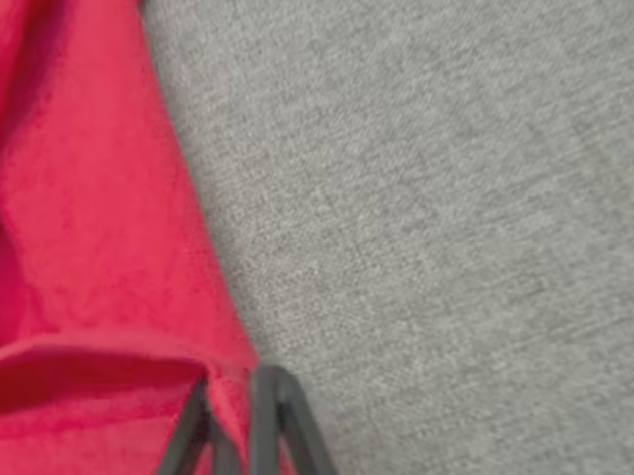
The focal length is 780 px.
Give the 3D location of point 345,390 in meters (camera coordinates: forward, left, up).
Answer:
(0.121, -0.004, -0.024)

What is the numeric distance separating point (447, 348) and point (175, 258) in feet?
0.159

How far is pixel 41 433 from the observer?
116 mm

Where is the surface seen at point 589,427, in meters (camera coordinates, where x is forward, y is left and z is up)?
(0.110, -0.037, -0.027)

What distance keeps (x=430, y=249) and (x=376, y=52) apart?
0.146ft

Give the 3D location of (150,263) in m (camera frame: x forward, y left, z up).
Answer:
(0.135, 0.030, -0.005)

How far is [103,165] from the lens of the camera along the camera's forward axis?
5.81 inches

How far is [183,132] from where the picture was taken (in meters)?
0.159

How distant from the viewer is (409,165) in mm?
138

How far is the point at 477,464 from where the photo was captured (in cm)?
11.1

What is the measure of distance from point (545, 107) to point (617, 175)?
0.68 inches

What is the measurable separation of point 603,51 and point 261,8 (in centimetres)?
7.0

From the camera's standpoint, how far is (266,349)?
128mm

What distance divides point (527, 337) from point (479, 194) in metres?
0.026

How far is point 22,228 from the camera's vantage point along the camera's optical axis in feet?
0.478

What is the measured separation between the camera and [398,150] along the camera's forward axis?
140 mm

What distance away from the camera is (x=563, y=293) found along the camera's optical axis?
0.392ft
